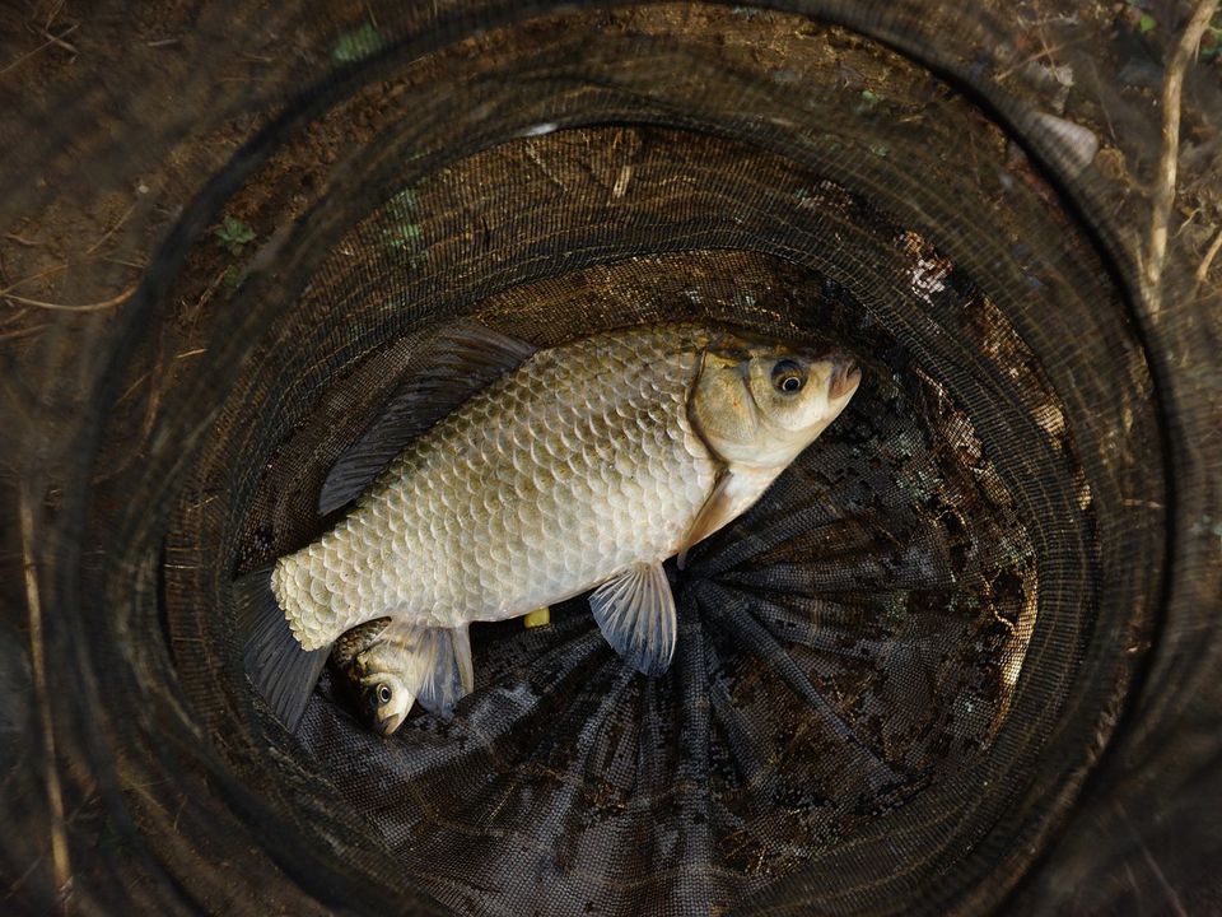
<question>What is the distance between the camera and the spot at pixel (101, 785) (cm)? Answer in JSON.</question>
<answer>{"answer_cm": 28.1}</answer>
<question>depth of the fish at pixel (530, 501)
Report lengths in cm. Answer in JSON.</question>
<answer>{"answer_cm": 31.1}</answer>
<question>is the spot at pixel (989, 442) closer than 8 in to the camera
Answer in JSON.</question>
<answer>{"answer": false}</answer>
